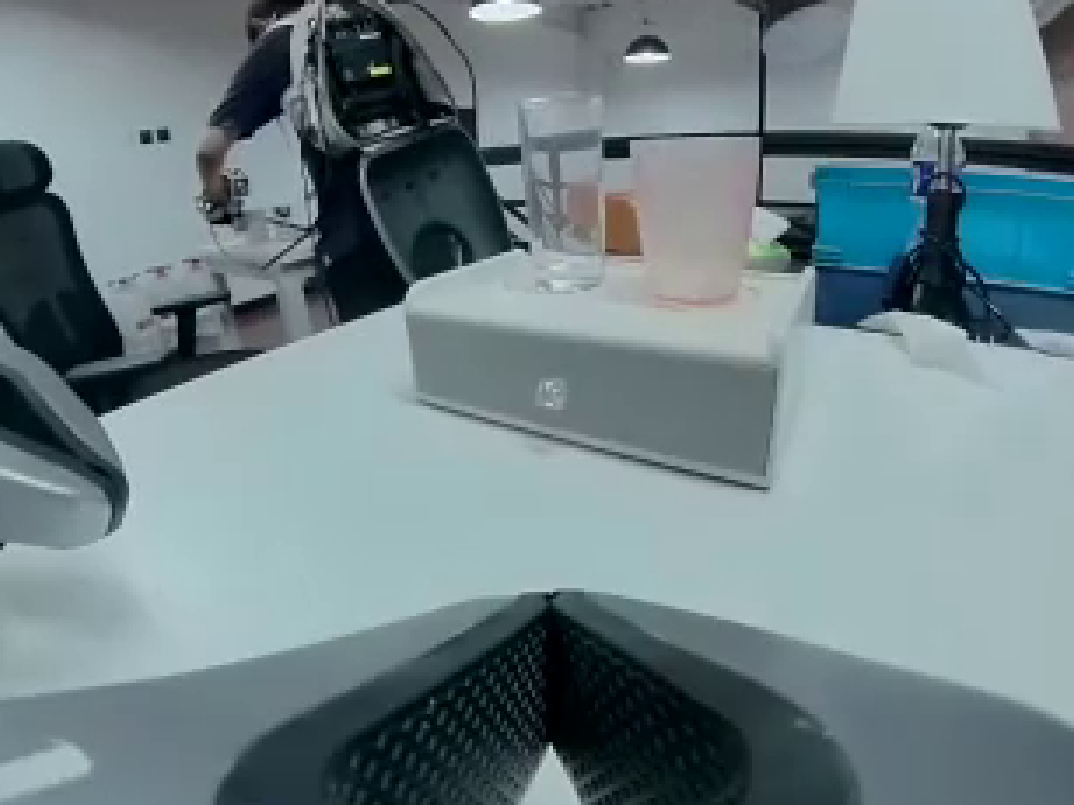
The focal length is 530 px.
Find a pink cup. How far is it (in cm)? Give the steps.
Position in the image: (694, 183)
Edges: (641, 220), (750, 220)
Size in the image = 750 - 641 = 109 px
Real size ≈ 6.3 cm
Depth = focal length × real size / size in the image = 530 × 6.3 / 109 = 30.6 cm
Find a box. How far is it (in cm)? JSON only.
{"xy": [617, 372], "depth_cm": 27.4}
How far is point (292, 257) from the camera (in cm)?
123.9
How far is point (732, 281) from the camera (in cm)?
30.9
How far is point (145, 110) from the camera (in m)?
2.766
